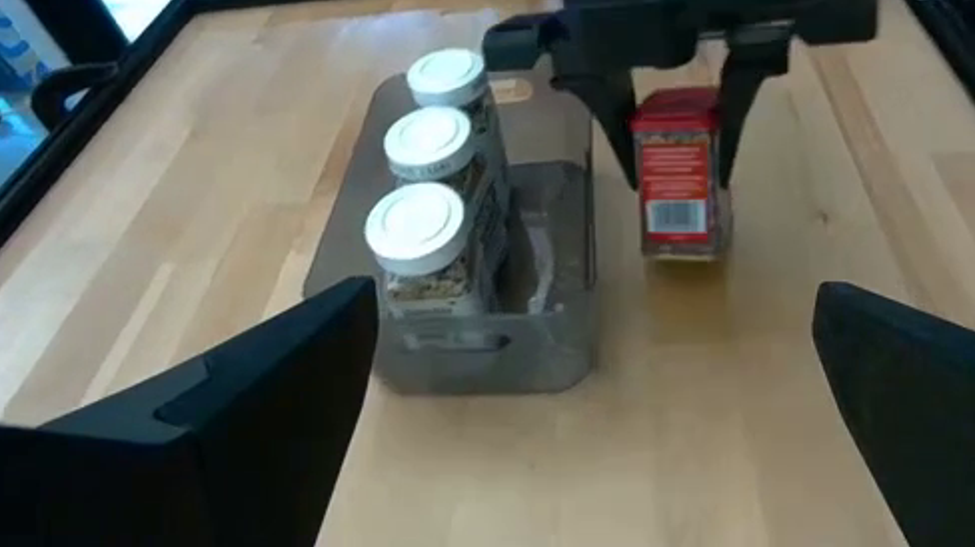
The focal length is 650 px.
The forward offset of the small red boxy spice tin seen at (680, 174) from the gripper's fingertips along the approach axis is 21.8 centimetres.
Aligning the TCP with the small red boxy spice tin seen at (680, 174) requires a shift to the right.
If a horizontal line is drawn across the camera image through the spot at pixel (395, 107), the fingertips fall below it.
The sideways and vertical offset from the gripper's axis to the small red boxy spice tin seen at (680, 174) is 7.0 centimetres right and 4.6 centimetres down.
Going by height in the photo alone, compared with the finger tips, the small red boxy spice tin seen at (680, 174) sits higher.
